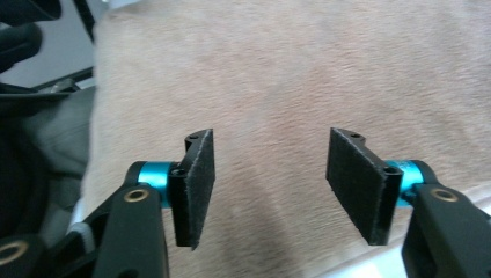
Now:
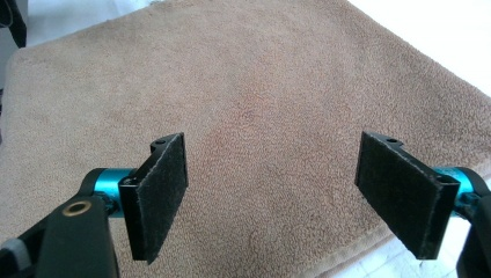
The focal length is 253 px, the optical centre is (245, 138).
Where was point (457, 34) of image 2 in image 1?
out of view
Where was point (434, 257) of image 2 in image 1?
on the gripper
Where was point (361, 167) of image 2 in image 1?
on the gripper
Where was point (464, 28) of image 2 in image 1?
out of view
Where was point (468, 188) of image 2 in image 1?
on the gripper
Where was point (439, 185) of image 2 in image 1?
on the gripper
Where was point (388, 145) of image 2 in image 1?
on the gripper
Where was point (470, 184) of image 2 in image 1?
on the gripper
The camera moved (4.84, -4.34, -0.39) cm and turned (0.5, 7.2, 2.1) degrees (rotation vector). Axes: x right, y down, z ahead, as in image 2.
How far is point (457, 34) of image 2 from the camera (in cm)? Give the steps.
Same point in image 1: out of view, so can't triangulate
Depth by eye ≈ 25.2 cm
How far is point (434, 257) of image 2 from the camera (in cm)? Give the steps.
Same point in image 1: it moves with the camera, so can't triangulate
Depth by eye ≈ 6.8 cm
